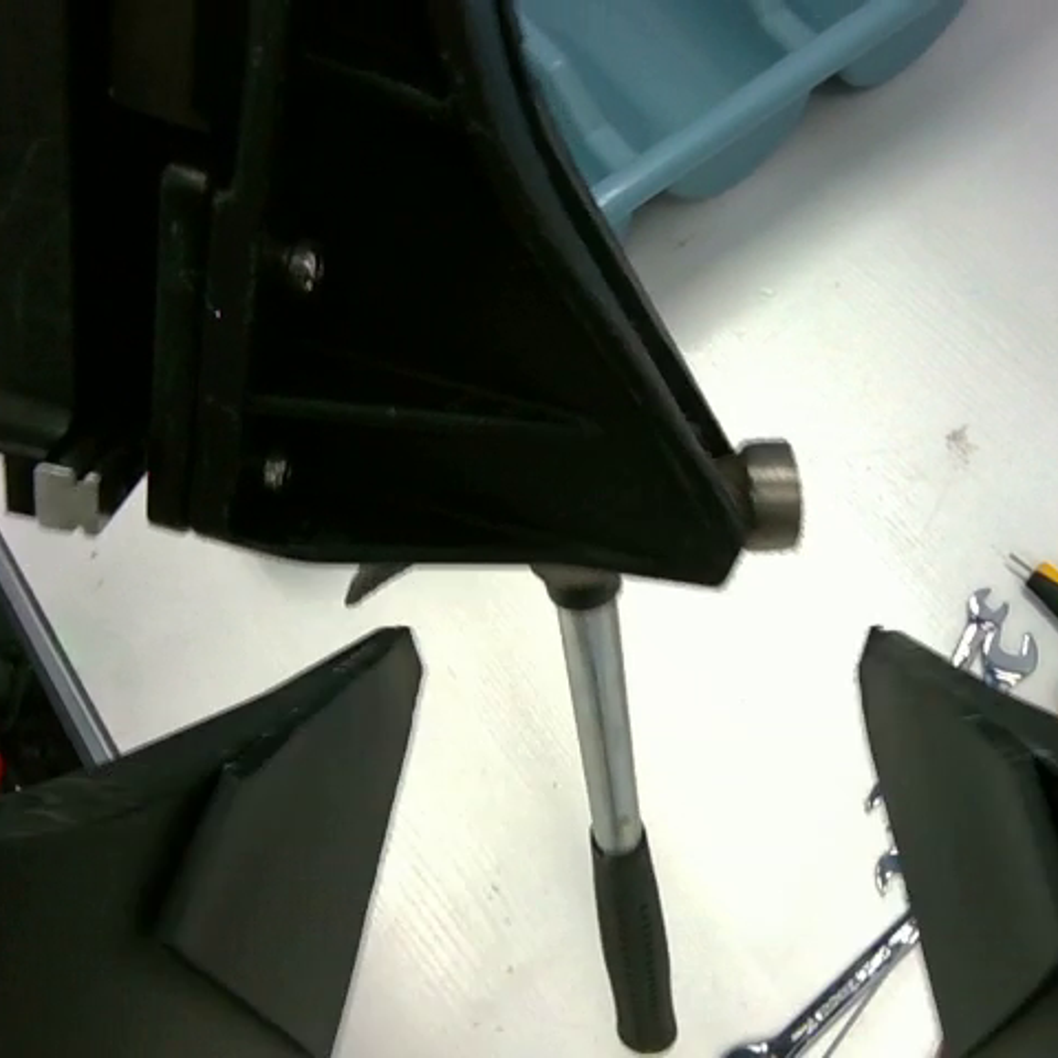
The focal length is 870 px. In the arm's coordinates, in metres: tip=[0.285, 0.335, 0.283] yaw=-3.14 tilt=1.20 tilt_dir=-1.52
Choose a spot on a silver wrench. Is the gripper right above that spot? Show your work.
Silver wrench: at (845, 1001)
Where the gripper would land: (714, 764)
Offset right in the image ≈ 0.053 m
Offset up in the image ≈ -0.100 m
Image right, in the arm's axes = (cos(yaw), sin(yaw)) = (cos(-3.14), sin(-3.14)) = (-1.000, -0.002)
Image up, in the arm's axes = (-sin(yaw), cos(yaw)) = (0.002, -1.000)
Move = offset right × image right + offset up × image up = 0.053 × (-1.000, -0.002) + (-0.100) × (0.002, -1.000) = (-0.053, 0.100) m
Goal = tip + move = (0.285, 0.335) + (-0.053, 0.100) = (0.232, 0.435) m
Length of the move = √((-0.053)² + 0.100²) = 0.113 m
Lined up (within 0.02 m)? 0.113 ≥ 0.02, so no
